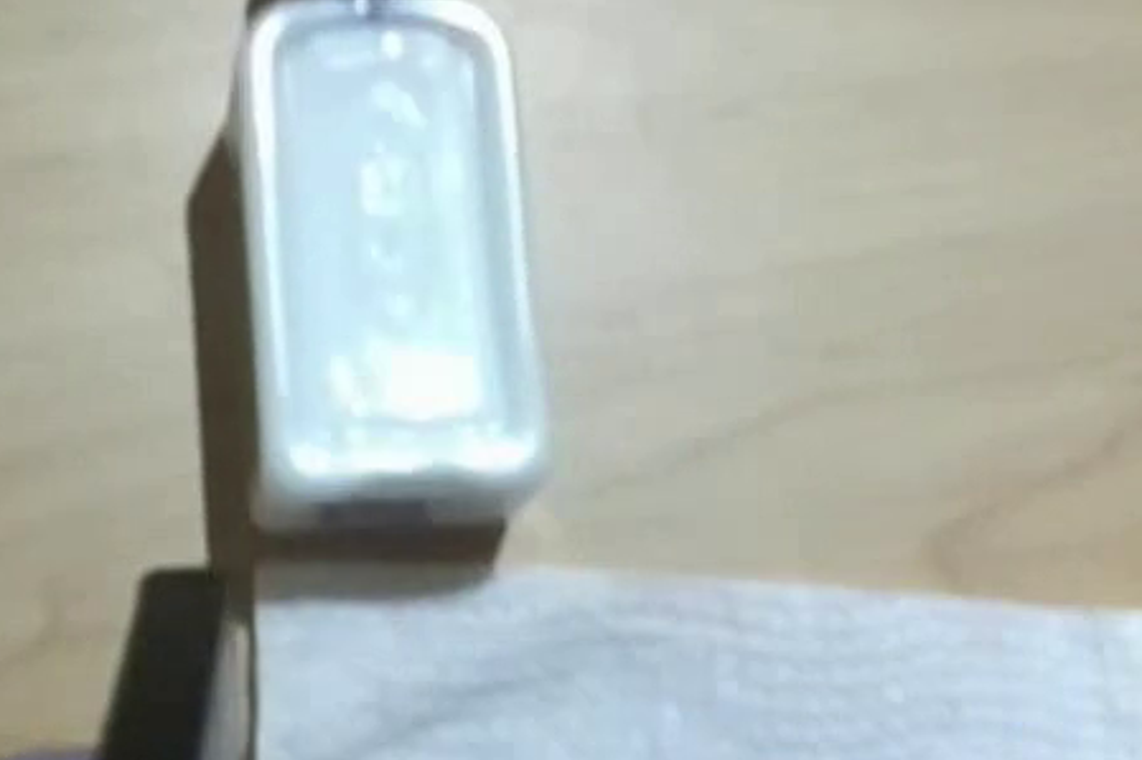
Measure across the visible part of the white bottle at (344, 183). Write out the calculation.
Real span ≈ 3.0 cm
Endpoints: (245, 188), (522, 175)
Span in pixels = √((522 − 245)² + (188 − 175)²) = 277 px
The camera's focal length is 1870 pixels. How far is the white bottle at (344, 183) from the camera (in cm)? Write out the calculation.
Distance from the camera = focal length × real span / span in pixels = 1870 × 3.0 / 277 = 20.3 cm
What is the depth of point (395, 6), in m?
0.203
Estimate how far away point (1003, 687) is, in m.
0.220
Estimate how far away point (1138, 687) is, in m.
0.223
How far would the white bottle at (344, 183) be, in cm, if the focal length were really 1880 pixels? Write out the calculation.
Distance from the camera = focal length × real span / span in pixels = 1880 × 3.0 / 277 = 20.4 cm
